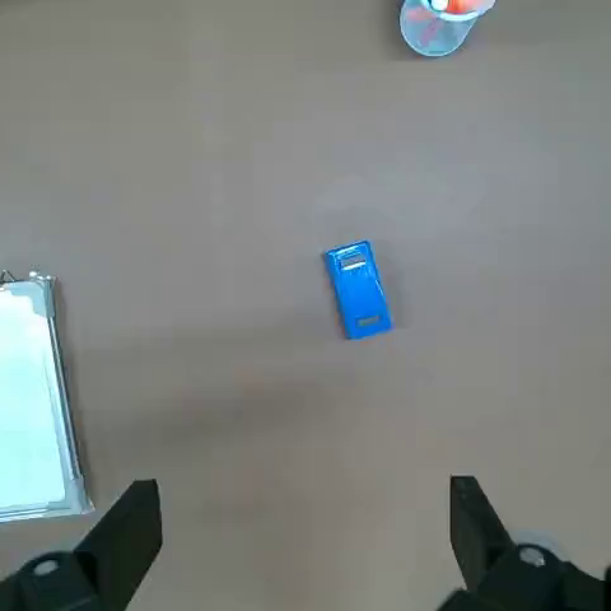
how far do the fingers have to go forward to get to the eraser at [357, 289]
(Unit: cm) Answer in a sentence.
The forward offset of the eraser at [357, 289] from the gripper's fingertips along the tool axis is 41.8 cm.
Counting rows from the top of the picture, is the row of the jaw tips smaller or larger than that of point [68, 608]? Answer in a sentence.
The row number is smaller for the jaw tips.
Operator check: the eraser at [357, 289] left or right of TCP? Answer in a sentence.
With respect to the fingers, the eraser at [357, 289] is located on the right.
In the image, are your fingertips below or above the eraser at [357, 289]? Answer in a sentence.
The fingertips appear below the eraser at [357, 289] in the image.
